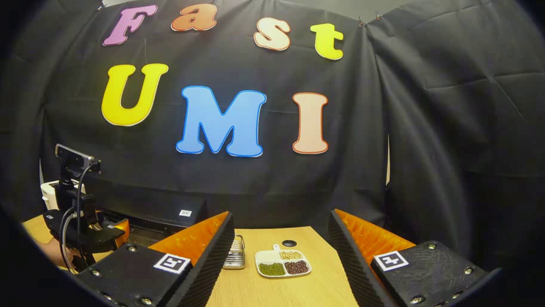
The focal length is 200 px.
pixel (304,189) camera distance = 0.775 m
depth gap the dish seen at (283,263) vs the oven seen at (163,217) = 0.087 m
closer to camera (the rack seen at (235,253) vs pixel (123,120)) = the rack seen at (235,253)
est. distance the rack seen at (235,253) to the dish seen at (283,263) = 0.142 m
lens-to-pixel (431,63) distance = 0.516 m
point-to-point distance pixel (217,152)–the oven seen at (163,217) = 0.369 m
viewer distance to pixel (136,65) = 0.607 m
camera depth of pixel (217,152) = 0.706 m
